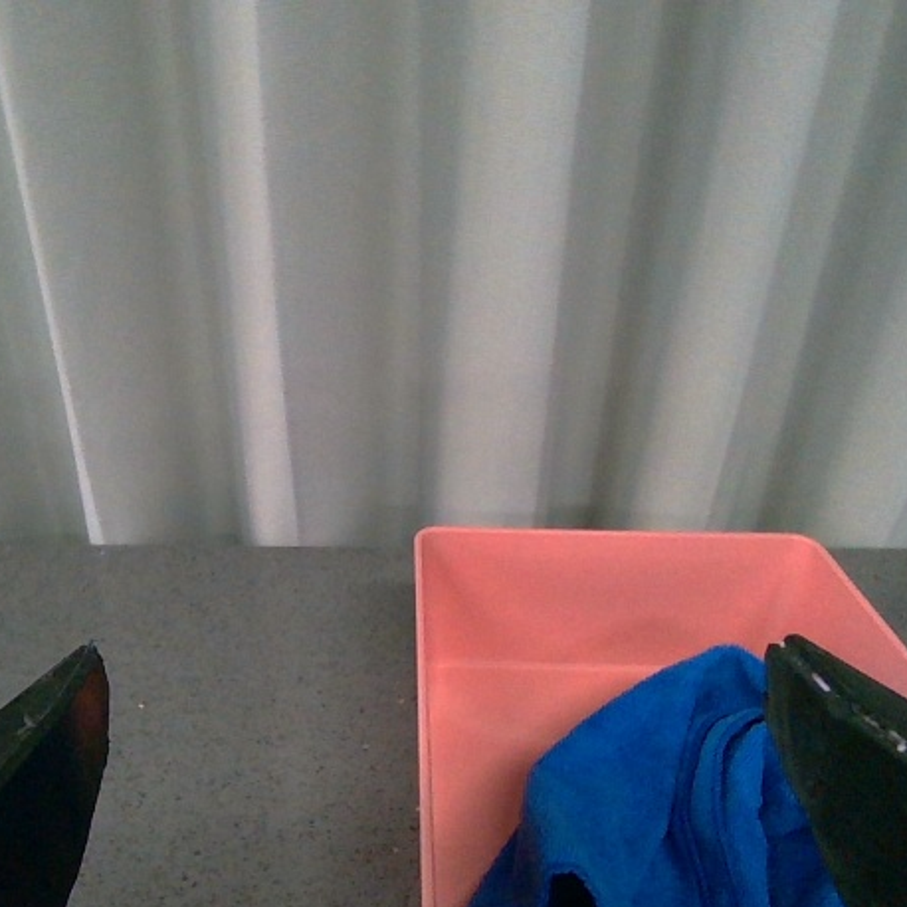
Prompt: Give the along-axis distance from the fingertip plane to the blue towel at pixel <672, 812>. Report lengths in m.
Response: 0.172

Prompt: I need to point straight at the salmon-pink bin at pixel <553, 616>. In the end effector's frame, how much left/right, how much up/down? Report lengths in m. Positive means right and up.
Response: 0.122, -0.267

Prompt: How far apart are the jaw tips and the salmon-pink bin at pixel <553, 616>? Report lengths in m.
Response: 0.444

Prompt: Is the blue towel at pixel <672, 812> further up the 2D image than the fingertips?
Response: no

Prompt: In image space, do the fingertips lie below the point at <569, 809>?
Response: no

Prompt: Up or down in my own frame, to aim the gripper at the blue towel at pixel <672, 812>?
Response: down

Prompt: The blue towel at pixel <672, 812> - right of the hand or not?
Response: yes

